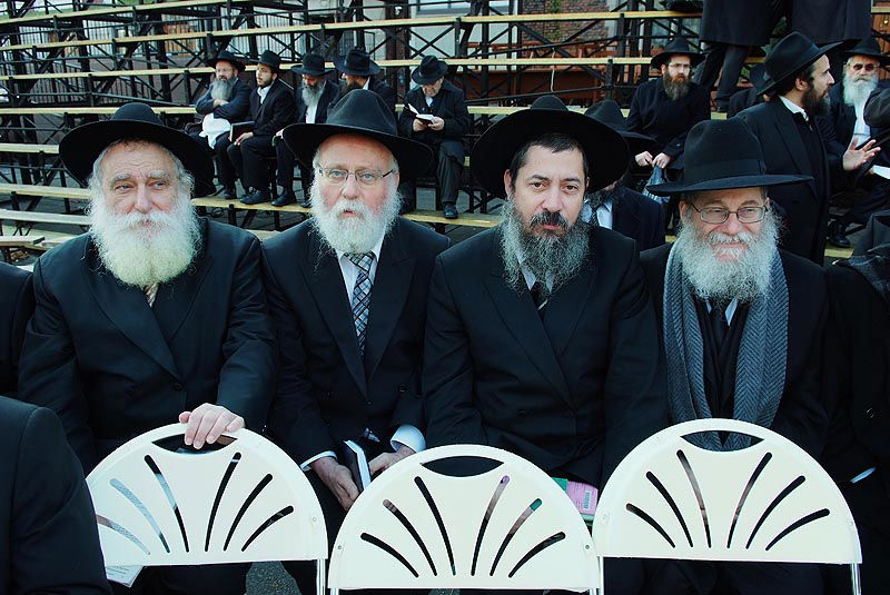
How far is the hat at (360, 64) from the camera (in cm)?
498.7
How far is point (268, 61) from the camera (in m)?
5.107
